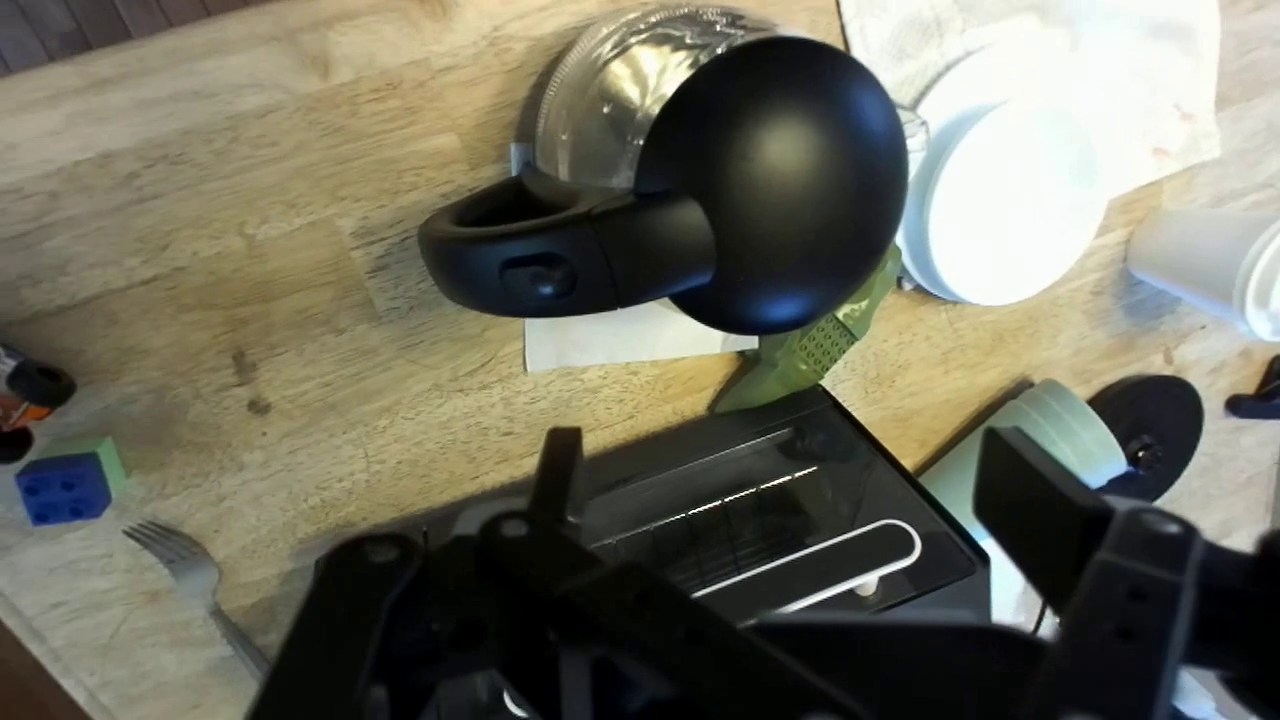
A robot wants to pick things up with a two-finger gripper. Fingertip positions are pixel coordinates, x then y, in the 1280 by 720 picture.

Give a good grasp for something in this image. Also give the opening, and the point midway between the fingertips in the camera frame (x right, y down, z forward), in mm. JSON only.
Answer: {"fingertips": [[15, 442], [137, 499]], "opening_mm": 67, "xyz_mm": [-327, 62, 424]}

